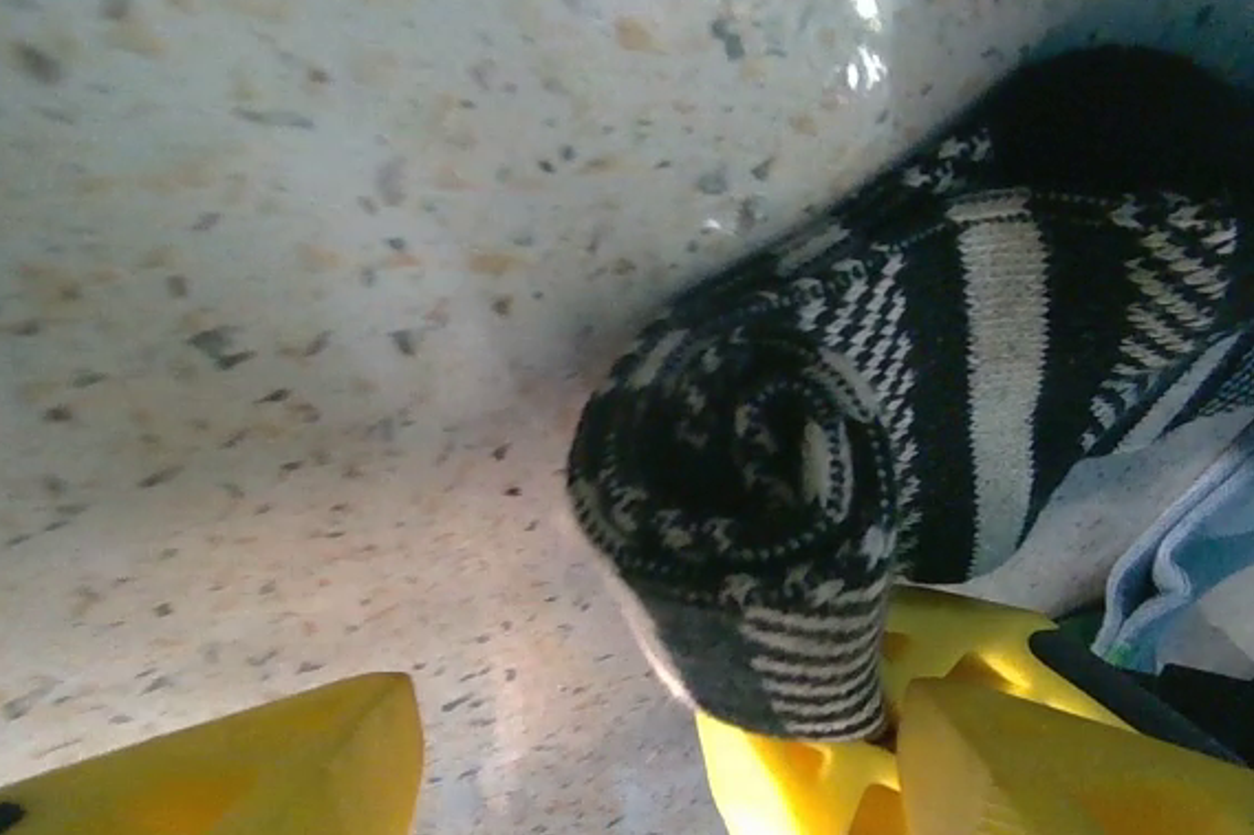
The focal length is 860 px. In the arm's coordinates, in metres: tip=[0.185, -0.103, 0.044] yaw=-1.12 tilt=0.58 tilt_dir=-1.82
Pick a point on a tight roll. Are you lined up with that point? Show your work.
Tight roll: pixel (746, 499)
Going straight down, the gripper lands at: (538, 483)
Error right in the picture ≈ 0.016 m
Error up in the picture ≈ 0.019 m
Picture right, in the arm's axes = (cos(yaw), sin(yaw)) = (cos(-1.12), sin(-1.12)) = (0.436, -0.900)
Picture up, in the arm's axes = (-sin(yaw), cos(yaw)) = (0.900, 0.436)
Move = error right × picture right + error up × picture up = 0.016 × (0.436, -0.900) + 0.019 × (0.900, 0.436) = (0.024, -0.006) m
Target = tip + move = (0.185, -0.103) + (0.024, -0.006) = (0.209, -0.109) m
Distance to move = √(0.024² + (-0.006)²) = 0.025 m
Lined up (within 0.02 m)? 0.025 ≥ 0.02, so no
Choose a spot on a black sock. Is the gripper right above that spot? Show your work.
Black sock: pixel (933, 351)
Going straight down, the gripper lands at: (538, 483)
Error right in the picture ≈ 0.053 m
Error up in the picture ≈ 0.012 m
Picture right, in the arm's axes = (cos(yaw), sin(yaw)) = (cos(-1.12), sin(-1.12)) = (0.436, -0.900)
Picture up, in the arm's axes = (-sin(yaw), cos(yaw)) = (0.900, 0.436)
Move = error right × picture right + error up × picture up = 0.053 × (0.436, -0.900) + 0.012 × (0.900, 0.436) = (0.034, -0.042) m
Target = tip + move = (0.185, -0.103) + (0.034, -0.042) = (0.219, -0.145) m
Distance to move = √(0.034² + (-0.042)²) = 0.054 m
Lined up (within 0.02 m)? 0.054 ≥ 0.02, so no
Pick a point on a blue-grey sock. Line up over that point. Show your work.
Blue-grey sock: pixel (1241, 518)
Going straight down, the gripper lands at: (538, 483)
Error right in the picture ≈ 0.201 m
Error up in the picture ≈ -0.115 m
Picture right, in the arm's axes = (cos(yaw), sin(yaw)) = (cos(-1.12), sin(-1.12)) = (0.436, -0.900)
Picture up, in the arm's axes = (-sin(yaw), cos(yaw)) = (0.900, 0.436)
Move = error right × picture right + error up × picture up = 0.201 × (0.436, -0.900) + (-0.115) × (0.900, 0.436) = (-0.016, -0.231) m
Target = tip + move = (0.185, -0.103) + (-0.016, -0.231) = (0.169, -0.334) m
Distance to move = √((-0.016)² + (-0.231)²) = 0.232 m
Lined up to begin with (within 0.02 m)? 0.232 ≥ 0.02, so no
